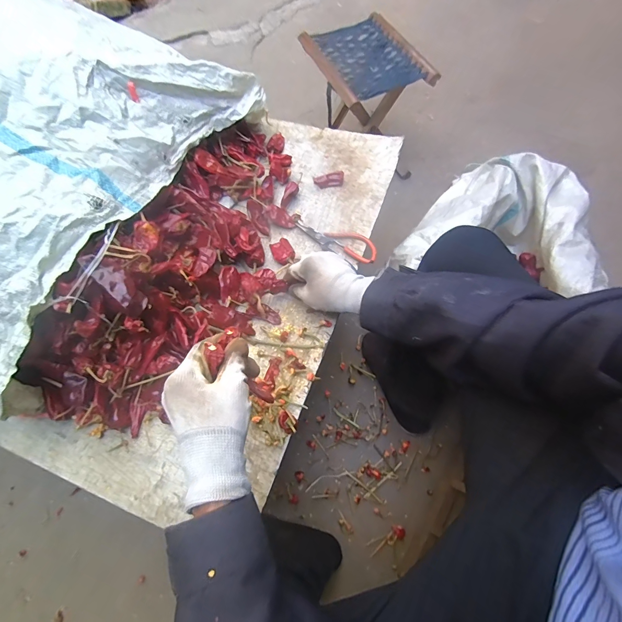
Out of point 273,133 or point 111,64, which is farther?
point 273,133

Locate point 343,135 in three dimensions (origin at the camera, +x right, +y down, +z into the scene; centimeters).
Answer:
(7.0, -37.9, 71.9)

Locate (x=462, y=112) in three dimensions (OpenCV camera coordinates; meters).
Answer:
(0.531, -0.694, 1.168)

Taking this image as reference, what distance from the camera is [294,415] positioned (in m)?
0.480

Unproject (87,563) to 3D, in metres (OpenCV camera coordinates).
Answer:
(-0.462, 0.521, 0.688)

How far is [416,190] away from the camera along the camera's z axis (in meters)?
1.047

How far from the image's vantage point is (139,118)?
53.0cm

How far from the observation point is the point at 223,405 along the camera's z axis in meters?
0.288

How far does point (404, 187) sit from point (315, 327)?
714 millimetres

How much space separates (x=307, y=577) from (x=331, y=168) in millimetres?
720

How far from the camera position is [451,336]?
0.376 metres

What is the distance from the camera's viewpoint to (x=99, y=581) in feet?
2.221

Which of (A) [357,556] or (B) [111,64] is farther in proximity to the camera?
(A) [357,556]

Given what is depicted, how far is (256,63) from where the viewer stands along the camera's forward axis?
1409 mm

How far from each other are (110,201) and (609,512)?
24.07 inches

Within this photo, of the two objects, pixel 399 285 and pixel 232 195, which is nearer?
pixel 399 285

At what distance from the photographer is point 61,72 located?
473mm

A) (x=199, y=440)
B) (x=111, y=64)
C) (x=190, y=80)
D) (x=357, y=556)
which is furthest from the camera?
(x=357, y=556)

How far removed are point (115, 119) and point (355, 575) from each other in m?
0.916

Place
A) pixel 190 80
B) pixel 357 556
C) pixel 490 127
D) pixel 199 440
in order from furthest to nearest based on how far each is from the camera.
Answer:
pixel 490 127
pixel 357 556
pixel 190 80
pixel 199 440

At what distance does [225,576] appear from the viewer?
0.789ft

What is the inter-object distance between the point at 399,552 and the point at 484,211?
0.720 metres

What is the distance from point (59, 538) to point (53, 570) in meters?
0.056
